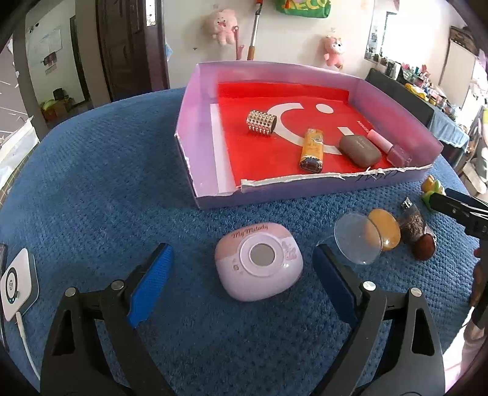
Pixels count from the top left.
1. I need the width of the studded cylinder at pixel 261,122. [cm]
3.4
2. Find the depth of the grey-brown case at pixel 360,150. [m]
0.182
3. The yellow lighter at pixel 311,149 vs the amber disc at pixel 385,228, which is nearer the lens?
amber disc
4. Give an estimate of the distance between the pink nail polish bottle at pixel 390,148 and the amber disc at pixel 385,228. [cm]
15.1
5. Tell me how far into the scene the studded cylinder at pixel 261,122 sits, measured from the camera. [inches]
7.9
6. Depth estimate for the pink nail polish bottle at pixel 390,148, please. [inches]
7.8
